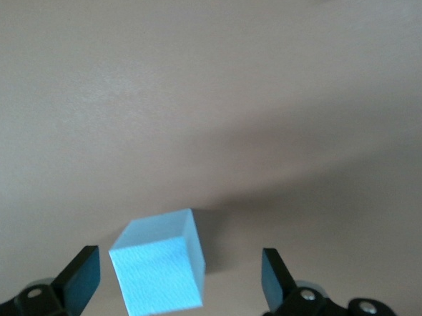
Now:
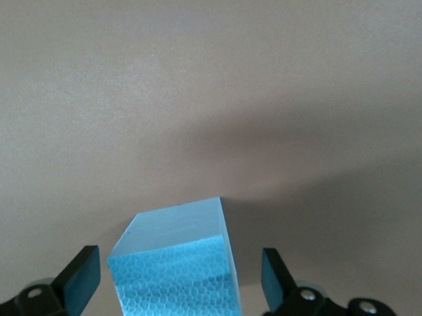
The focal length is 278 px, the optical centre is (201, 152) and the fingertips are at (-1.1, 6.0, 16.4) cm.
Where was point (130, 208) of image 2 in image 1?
[127, 214]
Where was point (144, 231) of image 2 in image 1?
[140, 231]
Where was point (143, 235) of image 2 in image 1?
[140, 234]
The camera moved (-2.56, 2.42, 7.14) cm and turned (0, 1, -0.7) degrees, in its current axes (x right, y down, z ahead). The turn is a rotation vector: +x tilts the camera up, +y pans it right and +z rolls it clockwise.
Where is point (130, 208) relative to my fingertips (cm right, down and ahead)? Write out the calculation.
In image 1: (127, 214)
Lens distortion: small
With the camera's turn undone = (127, 214) rotated by (0, -1, 0.7) degrees = (121, 213)
Parallax in x = 121 - 130 = -9 px, too small to triangulate
Depth ~ 19.8 cm
Right of the camera = (x - centre x) * depth / focal length = (130 - 201) * 19.8 / 278 = -5.1 cm
Down from the camera = (y - centre y) * depth / focal length = (208 - 152) * 19.8 / 278 = 4.0 cm
From the fingertips = (right, down, depth) - fingertips = (-5.1, 4.0, 19.8) - (-1.1, 6.0, 16.4) = (-4.0, -2.0, 3.4) cm
Would the fingertips close on that exact spot? no
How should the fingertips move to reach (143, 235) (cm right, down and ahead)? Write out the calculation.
In image 1: (140, 234)
Lens distortion: small
With the camera's turn undone = (140, 234) rotated by (0, -1, 0.7) degrees = (134, 234)
Parallax in x = 134 - 143 = -9 px, too small to triangulate
Depth ~ 15.6 cm
Right of the camera = (x - centre x) * depth / focal length = (143 - 201) * 15.6 / 278 = -3.3 cm
Down from the camera = (y - centre y) * depth / focal length = (235 - 152) * 15.6 / 278 = 4.7 cm
From the fingertips = (right, down, depth) - fingertips = (-3.3, 4.7, 15.6) - (-1.1, 6.0, 16.4) = (-2.2, -1.3, -0.8) cm
Would the fingertips close on that exact spot? maybe
